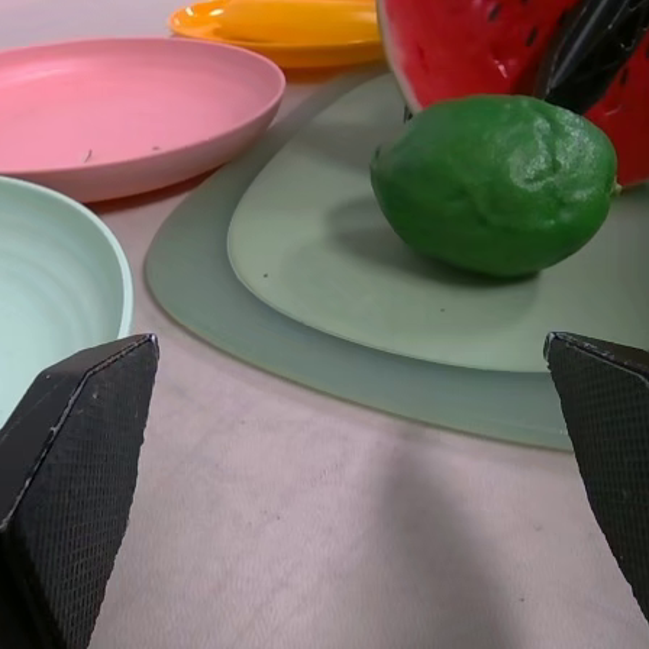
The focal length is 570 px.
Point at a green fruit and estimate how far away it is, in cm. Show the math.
Location: (496, 186)
Opposite edges: (390, 145), (603, 220)
Apparent size = √((603 - 390)² + (220 - 145)²) = 226 px
Actual size ≈ 6.4 cm
Distance = focal length × actual size / apparent size = 570 × 6.4 / 226 = 16.1 cm
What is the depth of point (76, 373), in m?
0.076
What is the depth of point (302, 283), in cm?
18.1
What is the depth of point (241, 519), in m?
0.122
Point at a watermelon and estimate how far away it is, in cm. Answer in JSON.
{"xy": [470, 22], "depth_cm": 21.0}
